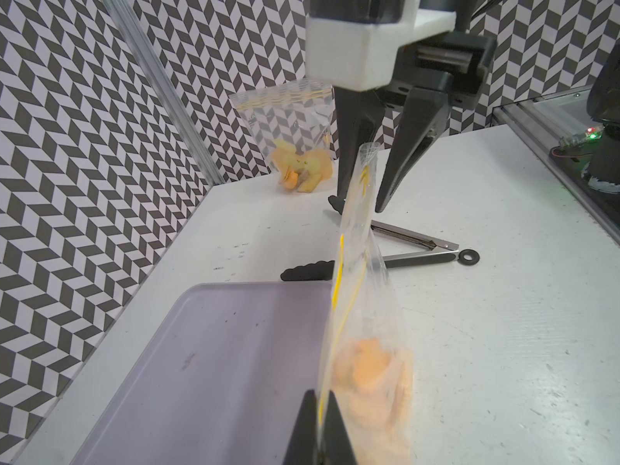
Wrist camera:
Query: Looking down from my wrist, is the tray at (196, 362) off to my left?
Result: Yes
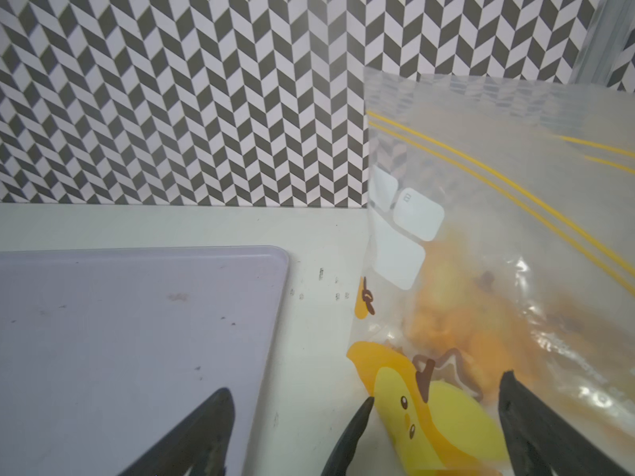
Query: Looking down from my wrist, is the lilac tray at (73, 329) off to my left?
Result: Yes
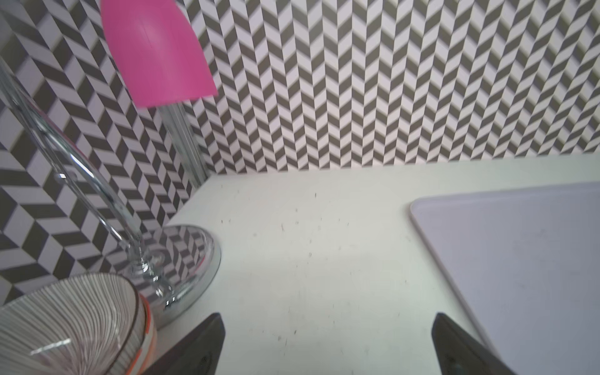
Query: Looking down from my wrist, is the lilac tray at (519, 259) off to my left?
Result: No
